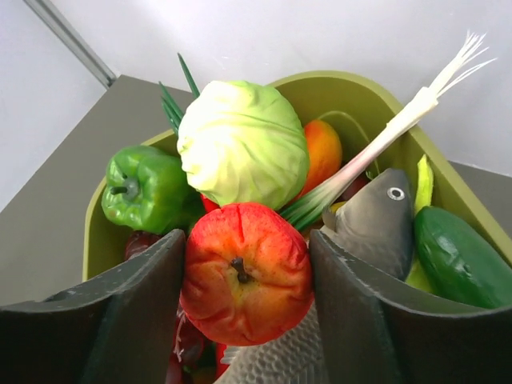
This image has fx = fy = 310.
1. Quick one: tapping the pale green cabbage to move it nearer the grey fish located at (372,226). right or left side, as seen in the image?
left
2. The grey fish lands on which side, right or left, if the image is flipped side-to-side?
left
3. If the pale green cabbage were pushed sideways until it fit snugly against the green pepper located at (148,195), which way would it travel in the photo, left or right?
left
4. If the camera pans right, will the green pepper located at (148,195) drift toward the middle of the frame?
no
